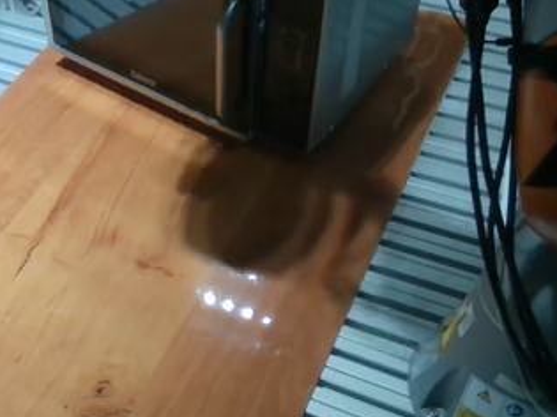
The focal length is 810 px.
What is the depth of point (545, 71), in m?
0.500
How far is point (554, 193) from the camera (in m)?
0.512
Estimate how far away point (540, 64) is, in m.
0.502
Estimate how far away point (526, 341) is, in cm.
67.2
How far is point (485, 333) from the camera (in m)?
0.704
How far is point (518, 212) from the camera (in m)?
0.542
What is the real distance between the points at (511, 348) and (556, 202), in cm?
20.9
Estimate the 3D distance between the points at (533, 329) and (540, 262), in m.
0.140
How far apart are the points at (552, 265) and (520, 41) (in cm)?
14.8
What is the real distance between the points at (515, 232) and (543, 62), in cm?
11.6
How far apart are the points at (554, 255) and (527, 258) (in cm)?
2.6
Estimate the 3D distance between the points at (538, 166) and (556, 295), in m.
0.190
